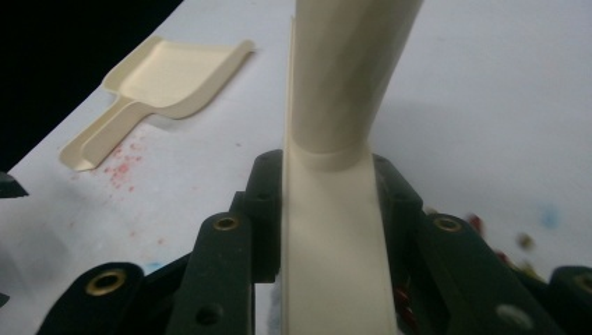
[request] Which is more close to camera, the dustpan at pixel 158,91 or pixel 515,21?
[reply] Pixel 515,21.
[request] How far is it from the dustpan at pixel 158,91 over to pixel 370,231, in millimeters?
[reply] ~303 millimeters.
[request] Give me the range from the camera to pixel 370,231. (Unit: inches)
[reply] ~3.2 inches.
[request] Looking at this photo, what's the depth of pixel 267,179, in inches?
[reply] ~3.5 inches.
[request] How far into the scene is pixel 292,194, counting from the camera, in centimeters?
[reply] ~8.8 centimeters.
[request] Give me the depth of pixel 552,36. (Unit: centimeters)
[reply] ~17.6 centimeters.
